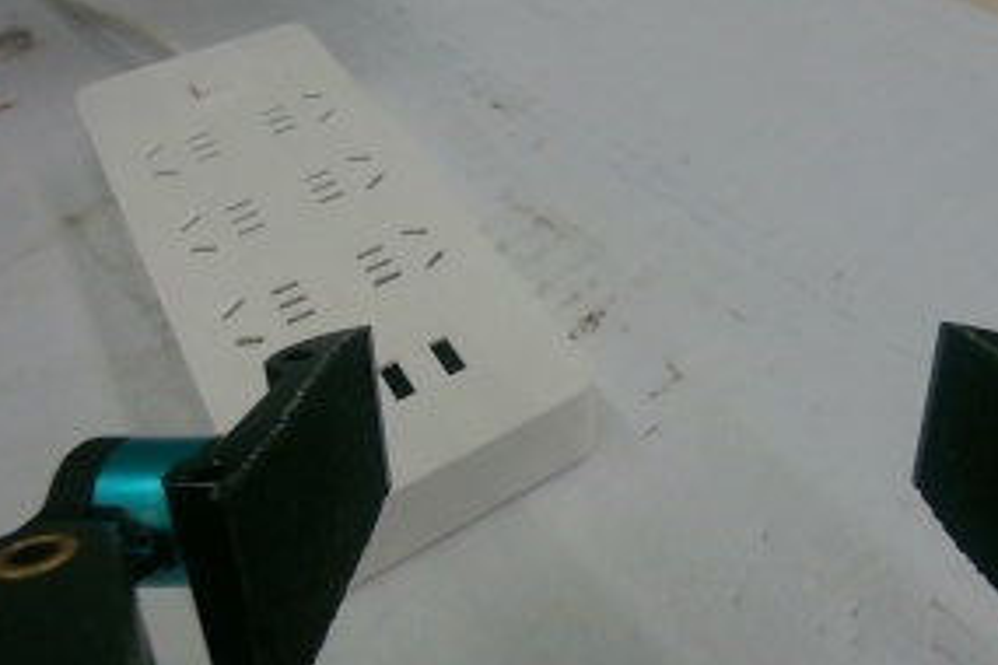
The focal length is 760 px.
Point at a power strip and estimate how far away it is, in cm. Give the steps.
Position in the image: (306, 232)
Opposite edges: (197, 380), (444, 184)
Apparent span = sqrt((444 - 197)^2 + (380 - 184)^2) = 315 px
Real span: about 9.1 cm
Depth = focal length * real span / apparent span = 760 * 9.1 / 315 = 22.0 cm
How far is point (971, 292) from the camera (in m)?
0.242
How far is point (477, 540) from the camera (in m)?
0.194
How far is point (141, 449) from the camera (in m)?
0.084
